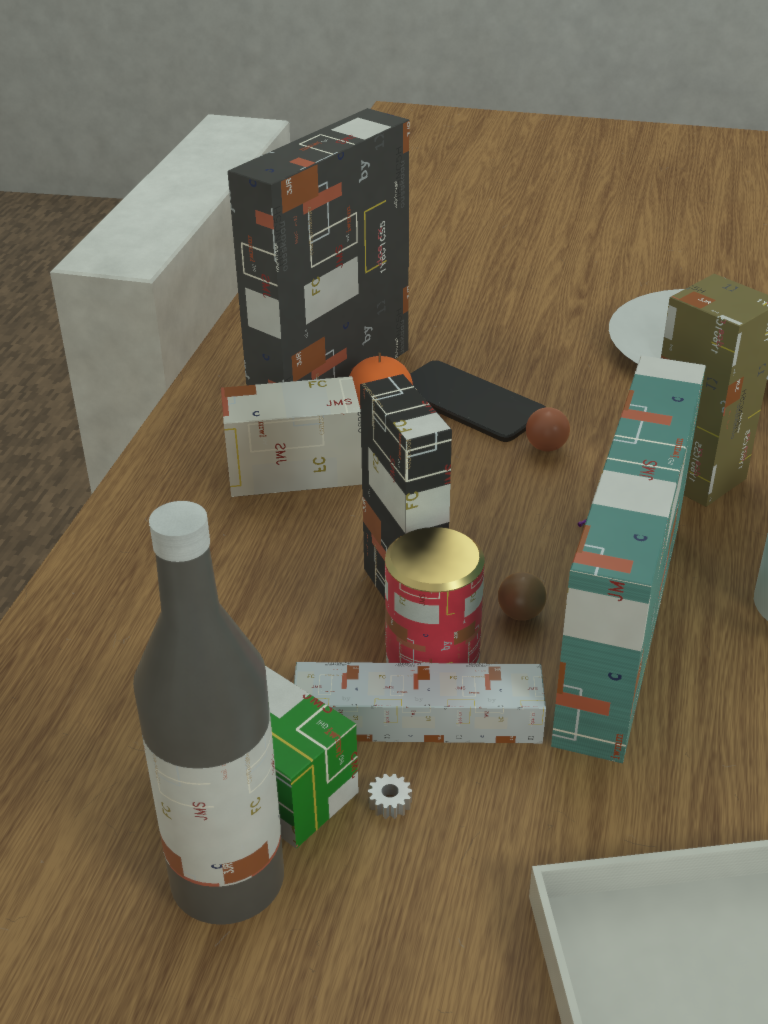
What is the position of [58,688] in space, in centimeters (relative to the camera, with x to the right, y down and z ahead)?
(-25.4, 13.7, 97.1)

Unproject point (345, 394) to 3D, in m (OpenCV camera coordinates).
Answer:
(-0.036, -0.109, 1.153)

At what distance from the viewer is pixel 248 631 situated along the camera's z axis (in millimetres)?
1021

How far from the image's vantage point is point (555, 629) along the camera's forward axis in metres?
1.019

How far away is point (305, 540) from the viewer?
1115 millimetres

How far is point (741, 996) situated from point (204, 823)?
1.120ft

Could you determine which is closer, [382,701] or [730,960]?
[730,960]

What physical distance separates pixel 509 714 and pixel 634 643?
0.119 meters

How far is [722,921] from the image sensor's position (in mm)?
797

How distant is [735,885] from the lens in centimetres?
81.8

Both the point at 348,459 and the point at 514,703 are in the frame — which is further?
the point at 348,459

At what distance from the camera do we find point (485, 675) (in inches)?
36.40

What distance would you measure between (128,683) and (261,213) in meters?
0.439

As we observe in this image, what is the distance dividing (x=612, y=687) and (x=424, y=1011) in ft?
0.822

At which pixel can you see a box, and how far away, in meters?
(292, 436), 1.135 meters

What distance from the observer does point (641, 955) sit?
2.552 ft

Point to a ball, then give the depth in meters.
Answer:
[547,429], 1.193 meters

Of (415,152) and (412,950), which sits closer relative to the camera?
(412,950)

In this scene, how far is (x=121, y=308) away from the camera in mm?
1914
